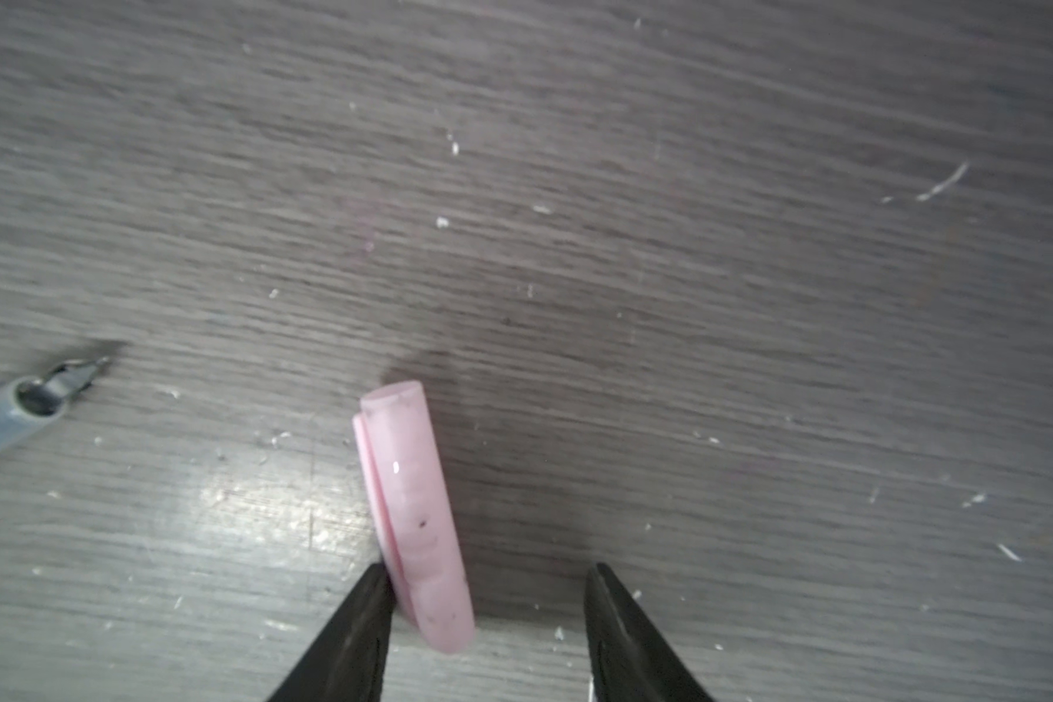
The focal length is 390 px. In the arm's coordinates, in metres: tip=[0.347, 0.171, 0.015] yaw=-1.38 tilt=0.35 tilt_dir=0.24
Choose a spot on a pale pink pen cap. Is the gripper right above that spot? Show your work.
Pale pink pen cap: pixel (397, 447)
Spot straight below the gripper: (487, 573)
Gap right in the picture ≈ -0.018 m
Gap up in the picture ≈ 0.034 m
Picture right, in the arm's axes = (cos(yaw), sin(yaw)) = (cos(-1.38), sin(-1.38)) = (0.190, -0.982)
Picture up, in the arm's axes = (-sin(yaw), cos(yaw)) = (0.982, 0.190)
Move = gap right × picture right + gap up × picture up = -0.018 × (0.190, -0.982) + 0.034 × (0.982, 0.190) = (0.030, 0.024) m
Goal = tip + move = (0.347, 0.171) + (0.030, 0.024) = (0.377, 0.195) m
Length of the move = √(0.030² + 0.024²) = 0.038 m
Lined up (within 0.02 m)? 0.038 ≥ 0.02, so no
